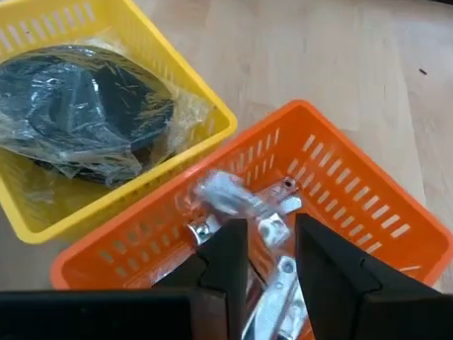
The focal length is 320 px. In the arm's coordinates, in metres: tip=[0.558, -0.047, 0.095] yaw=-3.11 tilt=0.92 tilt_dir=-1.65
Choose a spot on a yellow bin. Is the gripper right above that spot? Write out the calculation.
Yellow bin: at (180, 77)
Going straight down, the gripper lands at: (235, 284)
Error right in the picture ~ -0.041 m
Error up in the picture ~ 0.103 m
Picture right, in the arm's axes = (cos(yaw), sin(yaw)) = (cos(-3.11), sin(-3.11)) = (-1.000, -0.032)
Picture up, in the arm's axes = (-sin(yaw), cos(yaw)) = (0.032, -1.000)
Move = error right * picture right + error up * picture up = -0.041 * (-1.000, -0.032) + 0.103 * (0.032, -1.000) = (0.044, -0.102) m
New position = tip + move = (0.558, -0.047) + (0.044, -0.102) = (0.602, -0.149) m
Distance to move = sqrt(0.044**2 + (-0.102)**2) = 0.111 m
Lined up (within 0.02 m)? 0.111 >= 0.02, so no
